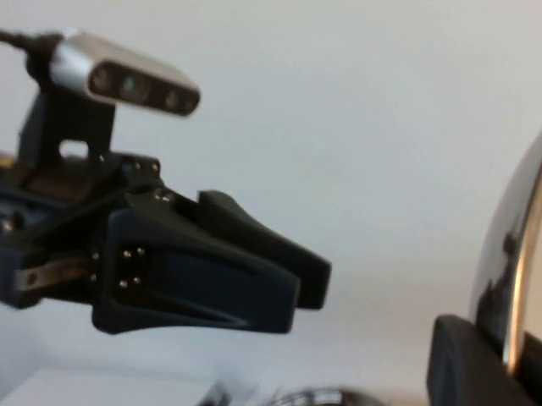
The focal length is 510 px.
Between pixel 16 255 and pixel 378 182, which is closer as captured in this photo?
pixel 16 255

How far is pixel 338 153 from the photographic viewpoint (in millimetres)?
538

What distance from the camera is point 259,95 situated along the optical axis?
1.807ft

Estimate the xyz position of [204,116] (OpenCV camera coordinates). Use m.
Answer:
(-0.076, -0.116, 0.606)

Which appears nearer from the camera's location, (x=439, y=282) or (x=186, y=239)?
(x=186, y=239)

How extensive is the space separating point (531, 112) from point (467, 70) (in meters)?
0.062

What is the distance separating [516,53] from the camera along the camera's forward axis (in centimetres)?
41.0

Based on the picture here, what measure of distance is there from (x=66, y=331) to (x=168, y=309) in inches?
40.68

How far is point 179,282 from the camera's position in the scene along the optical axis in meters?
0.195

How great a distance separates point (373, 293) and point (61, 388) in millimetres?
827

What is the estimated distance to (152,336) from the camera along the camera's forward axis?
958mm

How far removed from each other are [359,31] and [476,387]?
424 mm

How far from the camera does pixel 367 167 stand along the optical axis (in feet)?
1.735

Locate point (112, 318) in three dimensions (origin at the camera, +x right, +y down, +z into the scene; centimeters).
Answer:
(-6.0, 4.0, 19.9)

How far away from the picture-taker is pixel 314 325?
2.326ft

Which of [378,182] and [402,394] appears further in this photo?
[402,394]

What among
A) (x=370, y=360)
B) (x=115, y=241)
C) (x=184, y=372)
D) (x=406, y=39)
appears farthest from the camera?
(x=184, y=372)

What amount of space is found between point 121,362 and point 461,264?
0.788 meters

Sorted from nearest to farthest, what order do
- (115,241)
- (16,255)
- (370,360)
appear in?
(16,255), (115,241), (370,360)

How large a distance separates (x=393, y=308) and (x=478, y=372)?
548 mm

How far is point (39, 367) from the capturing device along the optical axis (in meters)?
1.277

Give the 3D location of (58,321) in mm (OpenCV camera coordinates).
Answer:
(-455, 233, 1119)

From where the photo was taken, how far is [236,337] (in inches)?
32.29
